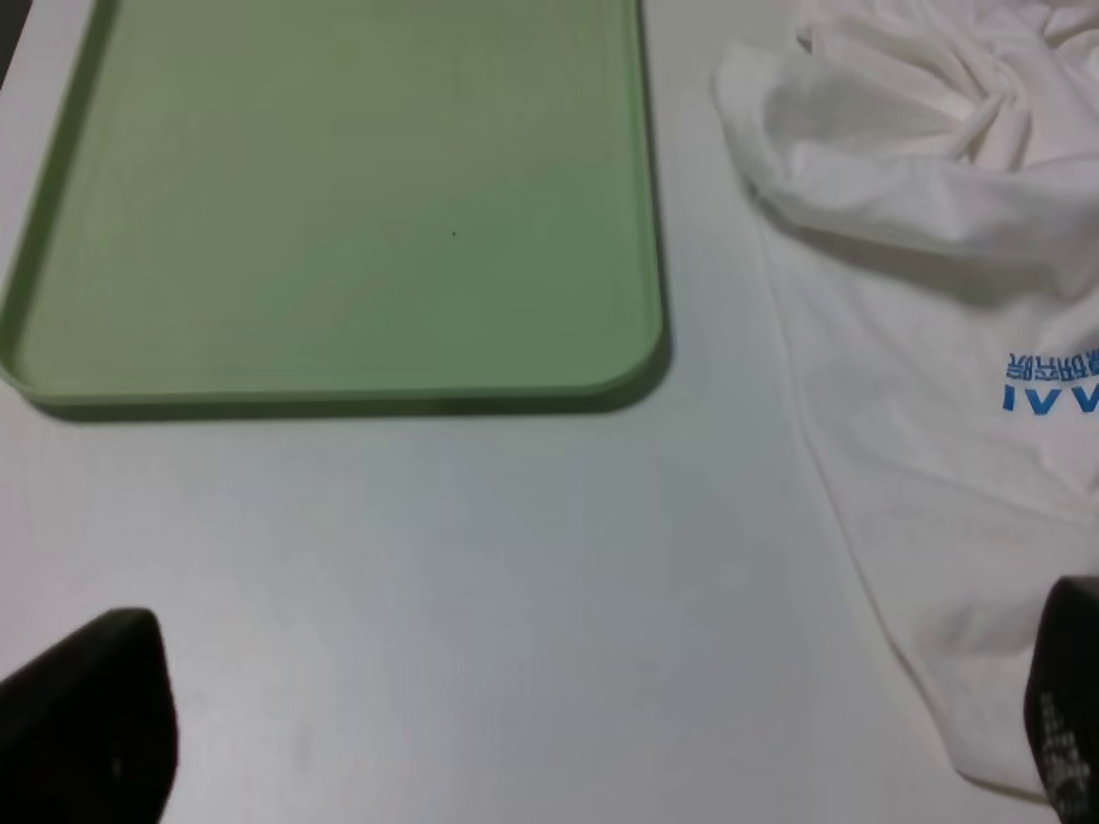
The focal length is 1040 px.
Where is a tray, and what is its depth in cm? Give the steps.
Position in the image: (344, 208)
Opposite edges: (28, 210), (655, 210)
Size in the image = 655 - 28 = 627 px
True size ≈ 26.8 cm
Depth = focal length · true size / size in the image = 1040 · 26.8 / 627 = 44.5 cm
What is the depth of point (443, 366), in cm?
41.0
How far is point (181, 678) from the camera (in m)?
0.355
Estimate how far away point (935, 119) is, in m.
0.482
